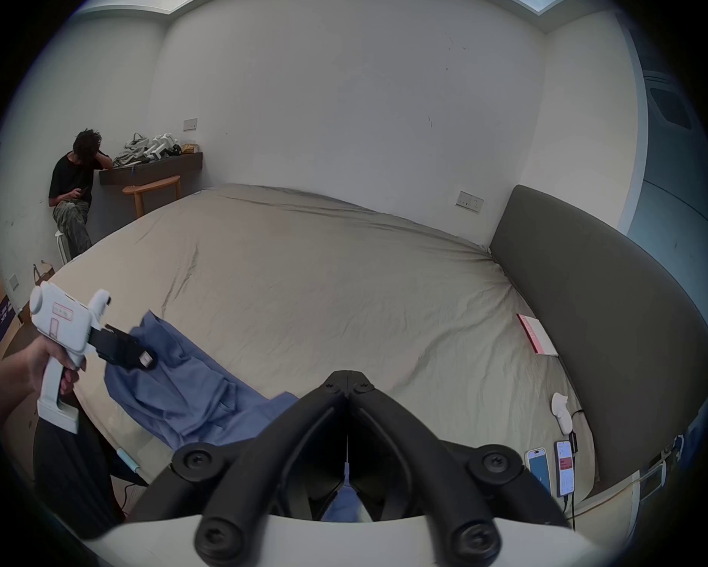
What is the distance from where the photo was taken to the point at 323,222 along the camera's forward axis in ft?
3.326

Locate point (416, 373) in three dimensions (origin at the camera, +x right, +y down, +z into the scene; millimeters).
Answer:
(138, 199, 438)

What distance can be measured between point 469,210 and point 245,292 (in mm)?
1361

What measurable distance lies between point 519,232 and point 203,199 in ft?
6.081

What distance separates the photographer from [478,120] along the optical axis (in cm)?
91.1

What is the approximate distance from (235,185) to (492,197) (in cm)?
180.5

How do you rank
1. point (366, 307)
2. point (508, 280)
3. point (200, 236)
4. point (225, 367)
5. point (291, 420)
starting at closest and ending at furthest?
point (291, 420)
point (225, 367)
point (366, 307)
point (200, 236)
point (508, 280)

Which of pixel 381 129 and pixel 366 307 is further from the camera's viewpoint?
pixel 381 129

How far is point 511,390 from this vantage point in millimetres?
422

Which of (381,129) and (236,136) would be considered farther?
(236,136)

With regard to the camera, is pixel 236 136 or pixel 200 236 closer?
pixel 200 236

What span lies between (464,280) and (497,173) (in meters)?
0.843

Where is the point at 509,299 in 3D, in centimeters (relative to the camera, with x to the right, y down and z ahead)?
(70.2, 7.3, 81.1)

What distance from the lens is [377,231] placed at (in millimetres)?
1056

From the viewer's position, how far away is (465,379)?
1.447 ft

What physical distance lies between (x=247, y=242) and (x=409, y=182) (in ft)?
3.325

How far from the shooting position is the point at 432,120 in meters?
0.983

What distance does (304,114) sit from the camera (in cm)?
106.0

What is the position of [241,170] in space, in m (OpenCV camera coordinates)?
(-0.829, -0.835, 1.316)

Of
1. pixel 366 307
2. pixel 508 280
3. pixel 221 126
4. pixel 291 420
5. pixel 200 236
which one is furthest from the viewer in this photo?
pixel 221 126

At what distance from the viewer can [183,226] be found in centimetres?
72.8

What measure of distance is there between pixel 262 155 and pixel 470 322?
5.114 ft

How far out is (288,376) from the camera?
37.3cm
